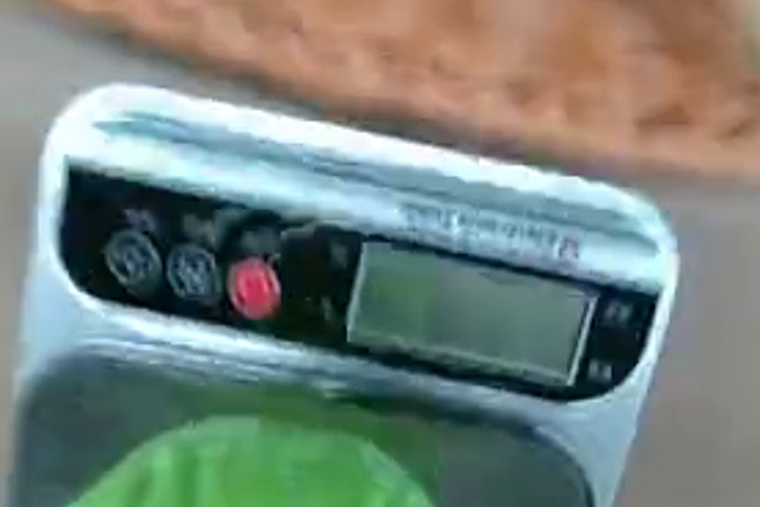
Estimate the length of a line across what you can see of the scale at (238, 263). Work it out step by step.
True size ≈ 14.7 cm
Opposite edges: (23, 332), (631, 436)
Size in the image = √((631 − 23)² + (436 − 332)²) = 617 px
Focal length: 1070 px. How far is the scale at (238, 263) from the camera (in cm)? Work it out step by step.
Distance = focal length × true size ÷ size in the image = 1070 × 14.7 ÷ 617 = 25.5 cm
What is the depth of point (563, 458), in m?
0.249
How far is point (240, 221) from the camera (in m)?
0.246
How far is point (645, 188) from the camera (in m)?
0.256
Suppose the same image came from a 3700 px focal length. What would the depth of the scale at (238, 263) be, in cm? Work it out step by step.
Distance = focal length × true size ÷ size in the image = 3700 × 14.7 ÷ 617 = 88.2 cm
